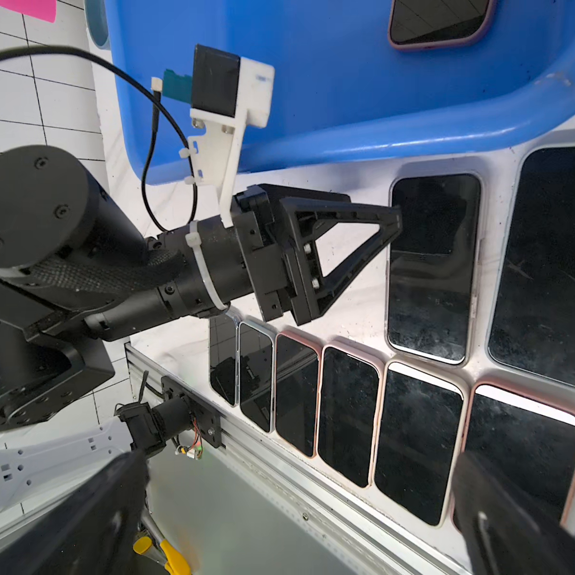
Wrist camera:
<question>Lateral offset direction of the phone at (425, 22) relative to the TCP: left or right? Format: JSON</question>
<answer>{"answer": "right"}</answer>
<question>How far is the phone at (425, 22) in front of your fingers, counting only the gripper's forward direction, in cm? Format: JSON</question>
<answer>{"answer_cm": 23.4}</answer>
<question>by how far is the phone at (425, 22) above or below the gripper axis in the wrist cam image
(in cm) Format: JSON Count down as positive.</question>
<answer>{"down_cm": -14.6}</answer>
